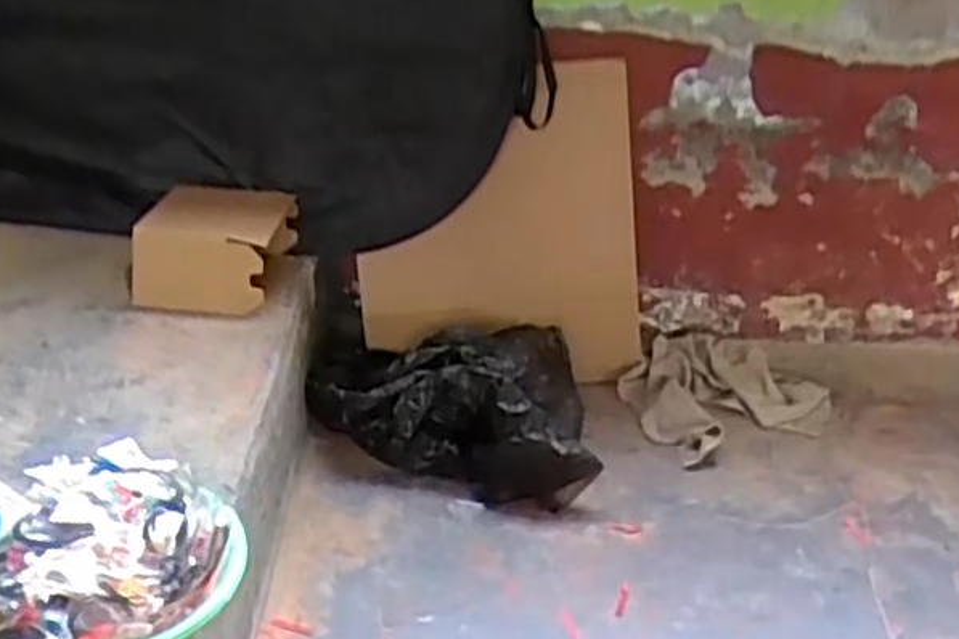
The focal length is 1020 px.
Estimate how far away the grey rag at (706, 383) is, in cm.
161.4
